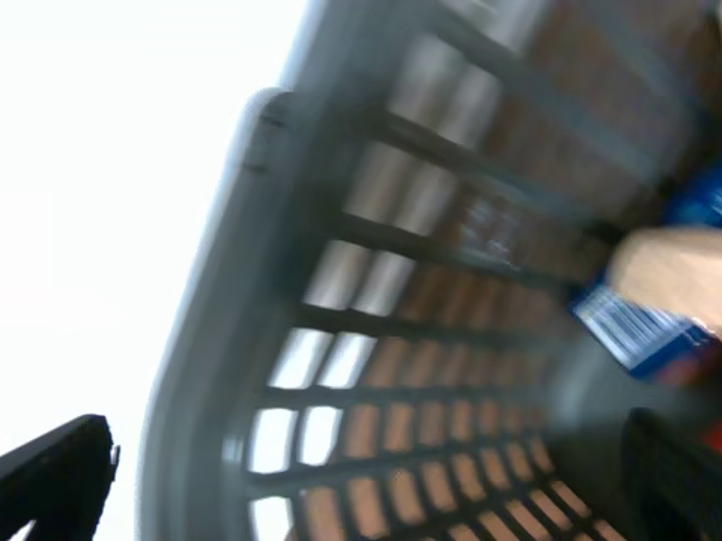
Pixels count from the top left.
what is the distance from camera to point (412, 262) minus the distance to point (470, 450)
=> about -0.068 meters
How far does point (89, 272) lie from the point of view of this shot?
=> about 0.255 meters
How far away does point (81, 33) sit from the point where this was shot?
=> about 0.220 meters
